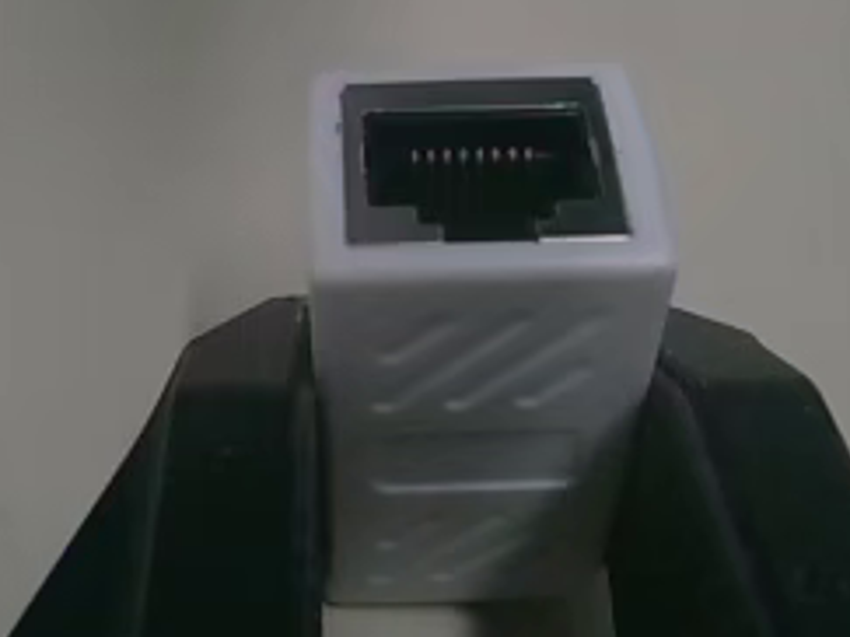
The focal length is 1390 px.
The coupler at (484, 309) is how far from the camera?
That's 7.7 centimeters.

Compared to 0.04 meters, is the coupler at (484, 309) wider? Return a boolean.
false

